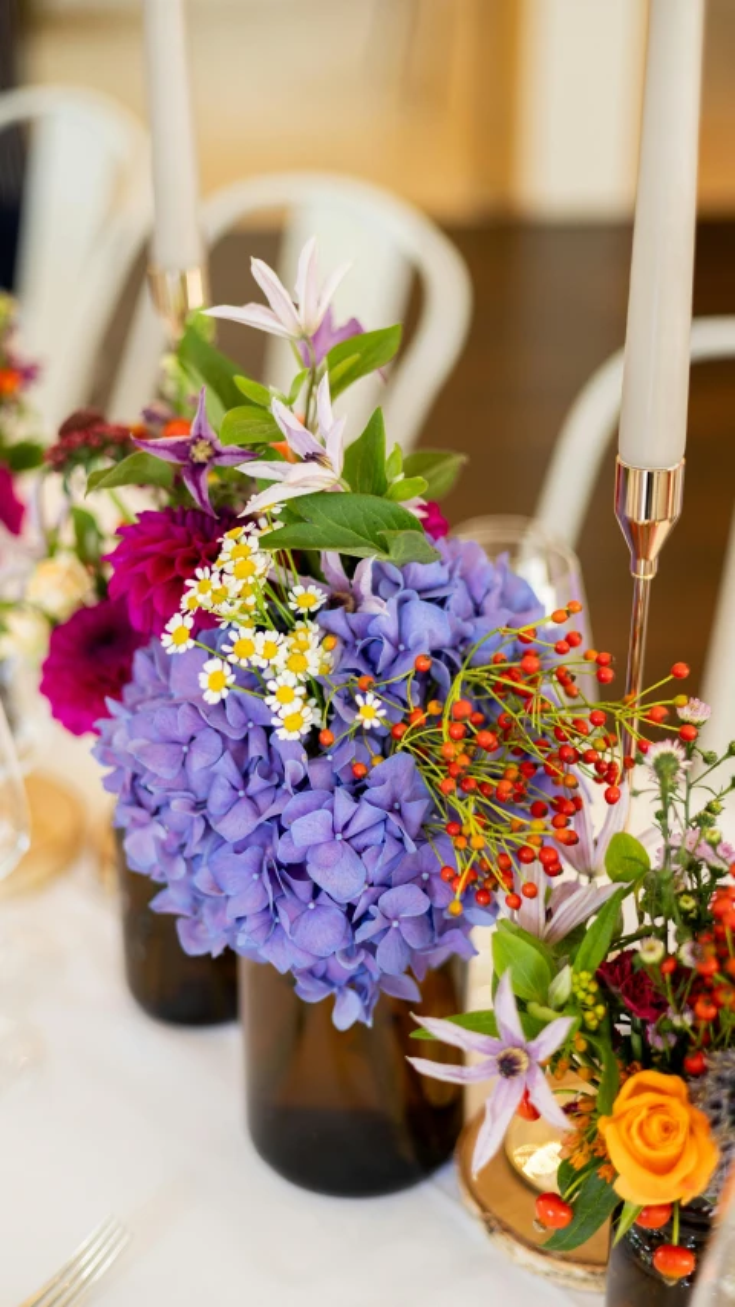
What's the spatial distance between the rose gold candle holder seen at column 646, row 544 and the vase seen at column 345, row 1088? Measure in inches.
around 9.9 inches
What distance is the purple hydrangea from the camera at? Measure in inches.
around 31.4 inches
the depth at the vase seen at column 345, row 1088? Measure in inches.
around 35.0 inches
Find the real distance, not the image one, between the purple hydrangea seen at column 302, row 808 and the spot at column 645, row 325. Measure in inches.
around 8.4 inches
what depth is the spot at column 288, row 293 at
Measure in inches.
around 33.6 inches
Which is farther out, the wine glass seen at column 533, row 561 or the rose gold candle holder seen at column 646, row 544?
the wine glass
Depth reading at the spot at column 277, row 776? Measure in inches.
around 31.9 inches
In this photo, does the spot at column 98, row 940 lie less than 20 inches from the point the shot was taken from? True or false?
false
